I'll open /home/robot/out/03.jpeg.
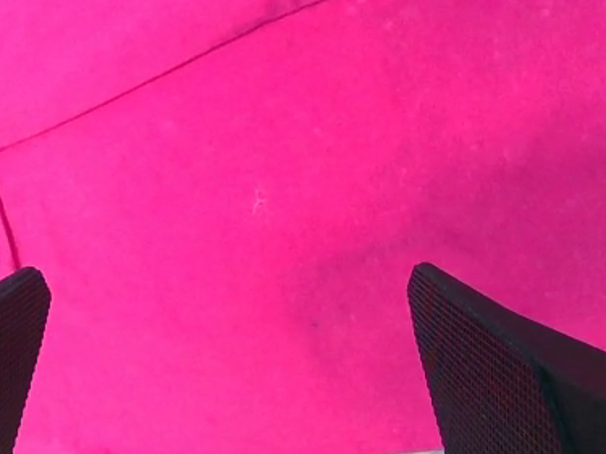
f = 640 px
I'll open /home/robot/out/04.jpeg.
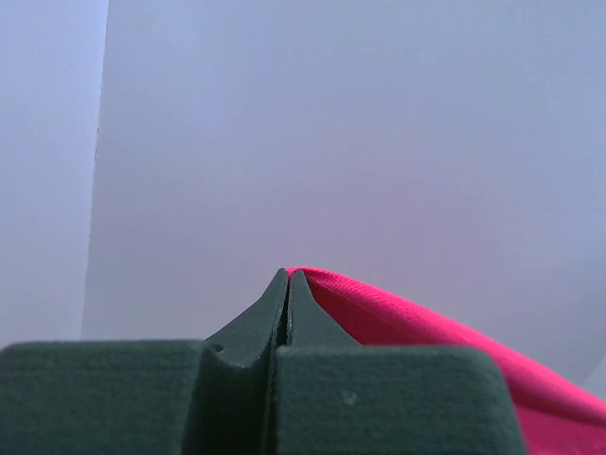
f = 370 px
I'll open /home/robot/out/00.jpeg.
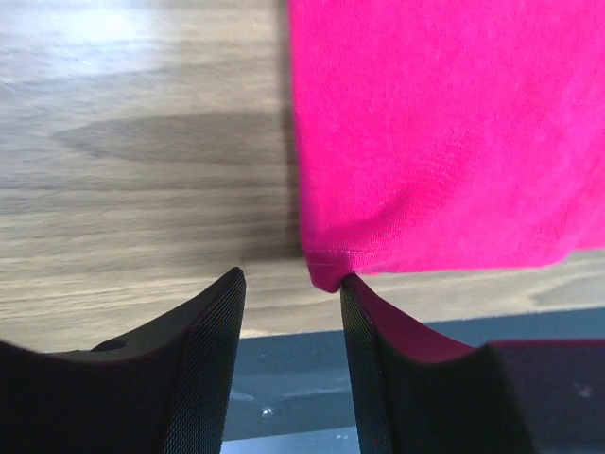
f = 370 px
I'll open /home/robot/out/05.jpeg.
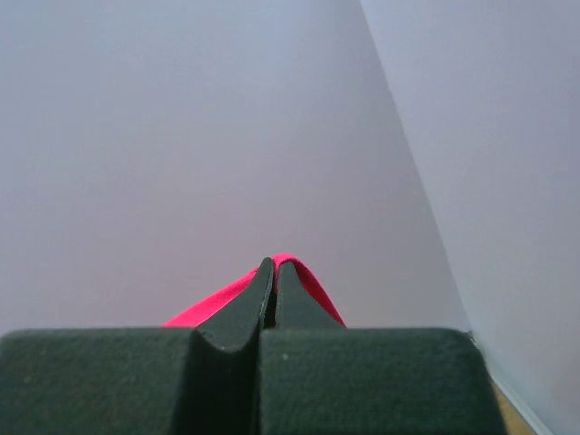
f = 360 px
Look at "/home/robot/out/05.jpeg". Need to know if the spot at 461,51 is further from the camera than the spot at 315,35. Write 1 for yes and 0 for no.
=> 0
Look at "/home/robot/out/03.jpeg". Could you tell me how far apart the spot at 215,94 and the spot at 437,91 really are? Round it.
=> It's about 4 in.
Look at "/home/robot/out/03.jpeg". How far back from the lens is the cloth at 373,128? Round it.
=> It's about 11 in away.
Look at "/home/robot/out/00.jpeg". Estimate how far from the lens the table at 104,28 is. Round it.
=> 4 in from the camera.
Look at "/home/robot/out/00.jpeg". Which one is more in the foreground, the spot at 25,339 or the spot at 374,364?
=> That's the spot at 374,364.
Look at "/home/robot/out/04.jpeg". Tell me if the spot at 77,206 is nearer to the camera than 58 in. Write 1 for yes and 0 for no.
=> 1
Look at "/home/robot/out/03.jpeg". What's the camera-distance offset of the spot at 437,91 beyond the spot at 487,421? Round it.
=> Looks like 6 in.
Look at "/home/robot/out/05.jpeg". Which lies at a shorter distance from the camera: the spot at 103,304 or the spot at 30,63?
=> The spot at 30,63 sits closer.
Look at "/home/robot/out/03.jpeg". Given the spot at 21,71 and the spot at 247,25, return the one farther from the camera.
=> The spot at 21,71, it's more distant.
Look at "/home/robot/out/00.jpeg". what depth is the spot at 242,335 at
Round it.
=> I'd say 7 in.
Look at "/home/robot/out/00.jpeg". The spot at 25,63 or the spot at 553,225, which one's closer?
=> the spot at 25,63
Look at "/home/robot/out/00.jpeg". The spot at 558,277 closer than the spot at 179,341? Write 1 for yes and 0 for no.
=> 0
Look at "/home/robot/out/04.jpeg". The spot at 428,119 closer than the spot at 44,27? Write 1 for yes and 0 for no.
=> 0
